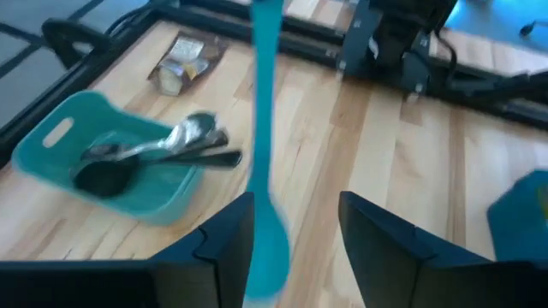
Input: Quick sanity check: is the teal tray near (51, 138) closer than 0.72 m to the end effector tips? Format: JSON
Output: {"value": true}
